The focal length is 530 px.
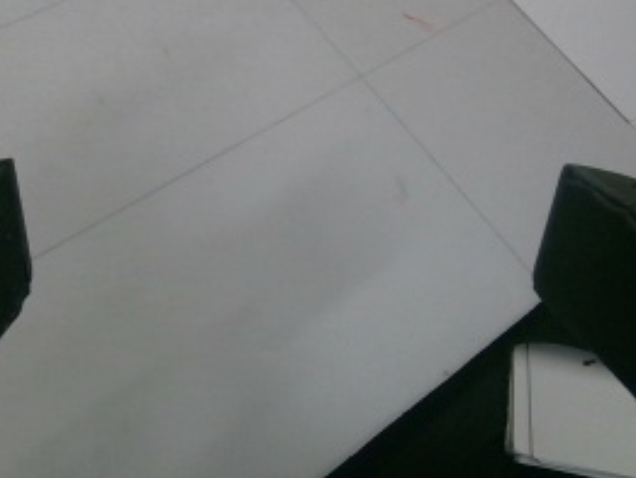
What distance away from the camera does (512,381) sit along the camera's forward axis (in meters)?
0.182

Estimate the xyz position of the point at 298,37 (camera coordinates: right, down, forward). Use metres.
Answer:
(-0.008, -0.082, 0.216)

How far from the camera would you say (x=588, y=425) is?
18.2 cm

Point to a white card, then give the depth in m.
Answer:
(607, 423), 0.183 m

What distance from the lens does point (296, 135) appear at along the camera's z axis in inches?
7.81

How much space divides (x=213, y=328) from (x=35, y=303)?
0.186ft

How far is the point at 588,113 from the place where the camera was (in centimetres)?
23.3

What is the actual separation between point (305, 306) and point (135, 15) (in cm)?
13.5

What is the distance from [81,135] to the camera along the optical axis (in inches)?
7.08

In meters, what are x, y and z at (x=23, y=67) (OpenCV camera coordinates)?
(-0.111, -0.065, 0.185)

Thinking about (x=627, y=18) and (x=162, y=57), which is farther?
(x=627, y=18)

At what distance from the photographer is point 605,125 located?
232mm

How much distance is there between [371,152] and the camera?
0.203 meters

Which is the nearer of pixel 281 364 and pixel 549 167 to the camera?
pixel 281 364

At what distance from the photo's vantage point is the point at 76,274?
162 mm

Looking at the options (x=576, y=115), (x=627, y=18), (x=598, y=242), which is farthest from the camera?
(x=627, y=18)

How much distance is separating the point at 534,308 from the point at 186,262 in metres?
0.121

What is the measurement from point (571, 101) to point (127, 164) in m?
0.182
